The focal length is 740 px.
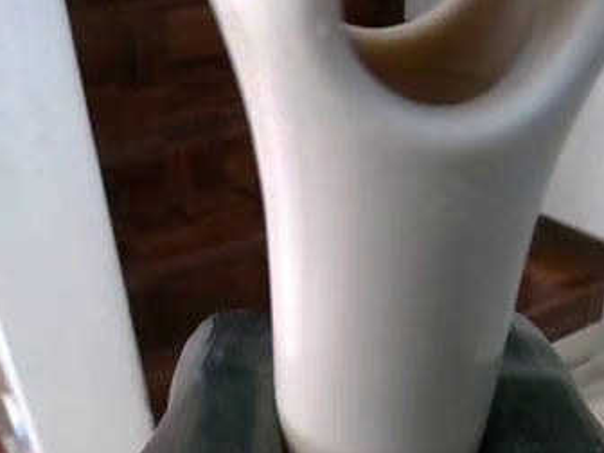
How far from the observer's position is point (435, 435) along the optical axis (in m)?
0.062

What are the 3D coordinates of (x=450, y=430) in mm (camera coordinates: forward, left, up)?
(62, -13, -18)

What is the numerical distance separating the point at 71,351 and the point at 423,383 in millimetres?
850

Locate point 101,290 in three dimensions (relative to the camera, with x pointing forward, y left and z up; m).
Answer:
(0.848, 0.231, -0.075)

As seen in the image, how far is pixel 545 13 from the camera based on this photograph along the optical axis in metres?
0.064

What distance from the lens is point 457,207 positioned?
0.065 metres

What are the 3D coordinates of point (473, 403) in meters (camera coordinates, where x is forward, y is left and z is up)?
(0.062, -0.015, -0.015)

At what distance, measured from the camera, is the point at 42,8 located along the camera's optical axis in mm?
736

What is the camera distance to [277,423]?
2.63 inches

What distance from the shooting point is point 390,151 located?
0.065 meters

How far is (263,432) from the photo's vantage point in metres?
0.065

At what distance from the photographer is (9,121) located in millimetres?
758

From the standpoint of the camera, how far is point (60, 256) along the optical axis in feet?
2.688

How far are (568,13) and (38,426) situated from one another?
2.952ft

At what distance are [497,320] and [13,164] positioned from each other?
2.567ft
